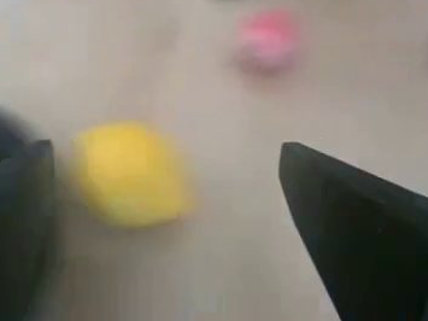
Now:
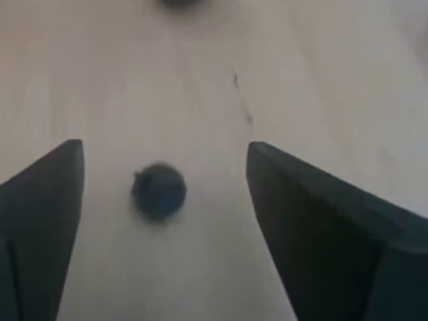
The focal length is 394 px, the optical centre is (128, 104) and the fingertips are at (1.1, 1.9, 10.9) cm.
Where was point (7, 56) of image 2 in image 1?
[323, 102]
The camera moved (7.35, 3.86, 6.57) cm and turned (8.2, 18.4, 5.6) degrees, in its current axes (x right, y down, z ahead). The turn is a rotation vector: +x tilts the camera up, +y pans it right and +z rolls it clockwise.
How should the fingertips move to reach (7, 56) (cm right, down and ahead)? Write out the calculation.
Match in image 1: (323, 102)
Lens distortion: small
With the camera's turn undone = (323, 102) rotated by (-8.2, -18.4, -5.6) degrees = (185, 145)
Disparity in x = 185 − 7 = 178 px
Pixels from centre = 185 − 128 = 57 px
Depth = (focal length × move right − pixels from centre × move ahead) ÷ disparity = (394 × 7.35 − 57 × 6.57) ÷ 178 = (2895.9 − 374.49) ÷ 178 = 2521.41 ÷ 178 = 14.2 cm
Right of the camera = (x − centre x) × depth ÷ focal length = (7 − 128) × 14.2 ÷ 394 = -4.4 cm
Down from the camera = (y − centre y) × depth ÷ focal length = (56 − 104) × 14.2 ÷ 394 = -1.7 cm
From the fingertips = (right, down, depth) − fingertips = (-4.4, -1.7, 14.2) − (1.1, 1.9, 10.9) = (-5.5, -3.6, 3.3) cm
Between the fingers? no
